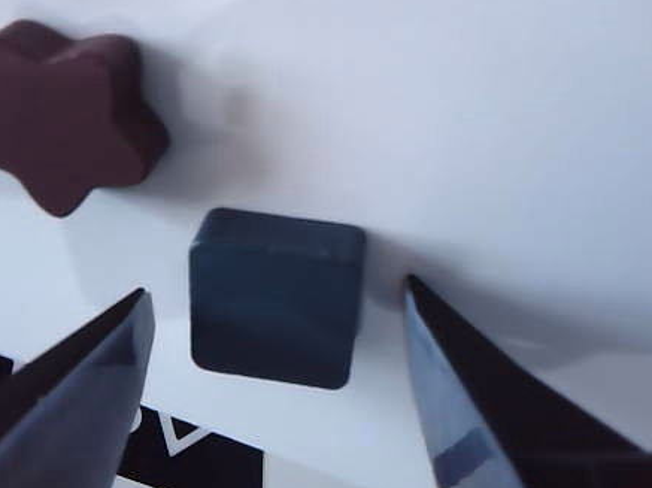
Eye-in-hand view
What gripper opening do I need for the cube at column 275, row 279? Answer in a sentence.
=> The cube at column 275, row 279 is approximately 3.0 cm in width.
How far off is the cube at column 275, row 279 from whoever took this picture? Answer in a sentence.
=> Seen from the camera, the cube at column 275, row 279 lies at a depth of 11.8 cm.
depth from camera for the star cut-out at column 60, row 120
Answer in a sentence.
=> Looking through the camera, the star cut-out at column 60, row 120 is about 10.8 cm away.
